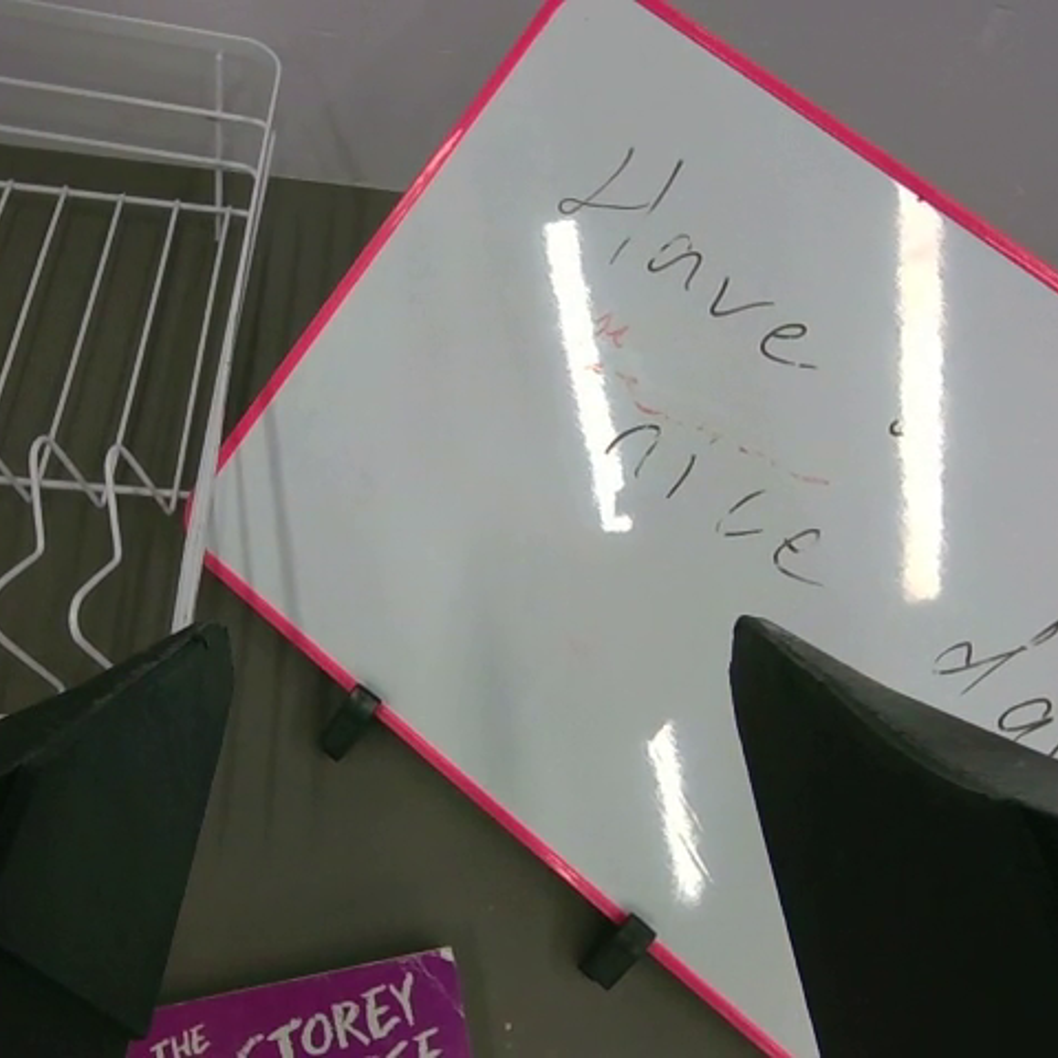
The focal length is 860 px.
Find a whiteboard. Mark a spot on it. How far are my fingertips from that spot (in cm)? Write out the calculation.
Where the fingertips would meet: pixel (477, 641), depth ≈ 14.9 cm
Whiteboard: pixel (748, 441), depth ≈ 33.5 cm
Ahead = object depth - fingertip depth = 33.5 - 14.9 = 18.6 cm
Right of the fingertips ≈ 10.7 cm
Down from the fingertips ≈ -5.4 cm
Straight-line distance = sqrt(ahead^2 + right^2 + down^2) = sqrt(18.6^2 + 10.7^2 + (-5.4)^2) = 22.1 cm
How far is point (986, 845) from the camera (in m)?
0.072
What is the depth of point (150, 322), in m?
0.459
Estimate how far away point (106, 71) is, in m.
0.475
